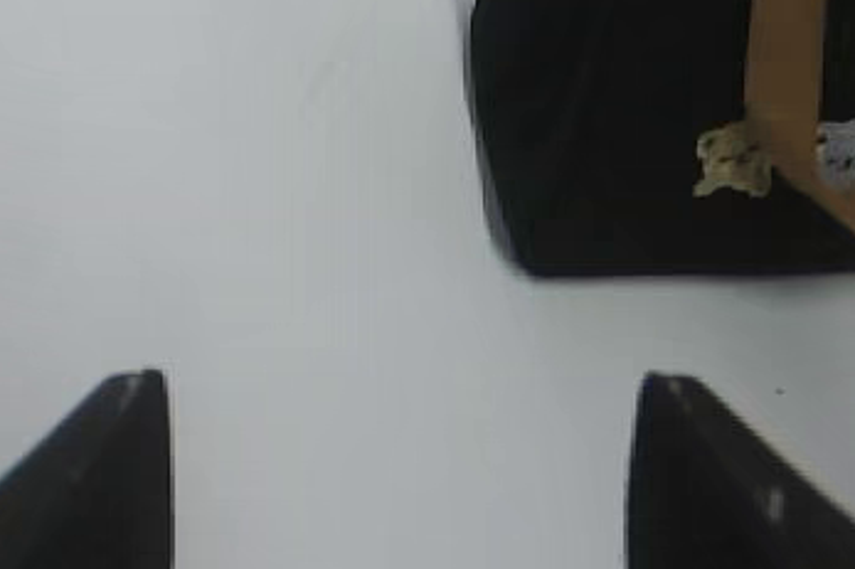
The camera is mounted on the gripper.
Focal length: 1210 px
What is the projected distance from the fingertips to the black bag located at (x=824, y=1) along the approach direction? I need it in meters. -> 0.258 m
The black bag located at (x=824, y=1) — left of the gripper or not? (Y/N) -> N
